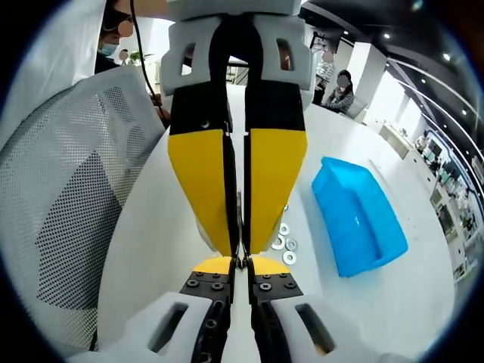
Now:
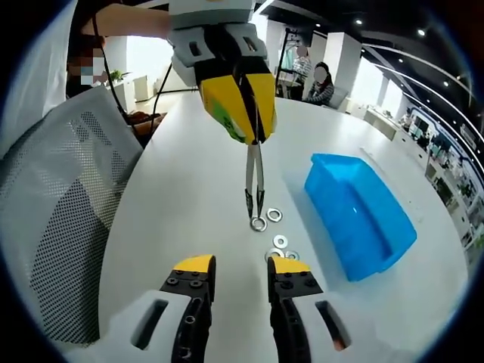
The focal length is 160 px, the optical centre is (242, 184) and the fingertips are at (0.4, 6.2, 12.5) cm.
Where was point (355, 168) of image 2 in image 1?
[361, 176]
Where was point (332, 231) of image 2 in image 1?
[331, 228]
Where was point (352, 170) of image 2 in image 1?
[357, 178]
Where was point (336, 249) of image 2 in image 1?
[332, 245]
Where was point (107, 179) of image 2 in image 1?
[124, 156]
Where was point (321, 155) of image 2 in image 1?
[331, 159]
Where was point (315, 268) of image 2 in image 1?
[310, 260]
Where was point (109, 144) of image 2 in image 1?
[133, 120]
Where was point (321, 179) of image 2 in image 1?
[328, 181]
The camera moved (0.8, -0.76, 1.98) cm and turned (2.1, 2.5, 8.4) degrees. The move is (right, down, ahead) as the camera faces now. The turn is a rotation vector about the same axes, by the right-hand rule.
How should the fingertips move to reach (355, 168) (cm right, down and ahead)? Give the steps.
Same point in image 1: (361, 176)
Lens distortion: too large to triangulate
Depth: about 22.2 cm
Right of the camera: about 19.2 cm
Down from the camera: about -2.8 cm
Offset = (right, down, depth) - fingertips = (19.2, -2.8, 22.2) - (0.4, 6.2, 12.5) = (18.8, -9.0, 9.7) cm
Between the fingers? no
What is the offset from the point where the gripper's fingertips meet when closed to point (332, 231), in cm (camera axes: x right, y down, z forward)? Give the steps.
Same point in image 1: (331, 228)
Lens distortion: too large to triangulate
Depth: about 16.1 cm
Right of the camera: about 10.5 cm
Down from the camera: about 5.4 cm
Offset = (right, down, depth) - fingertips = (10.5, 5.4, 16.1) - (0.4, 6.2, 12.5) = (10.1, -0.8, 3.6) cm
Between the fingers? no
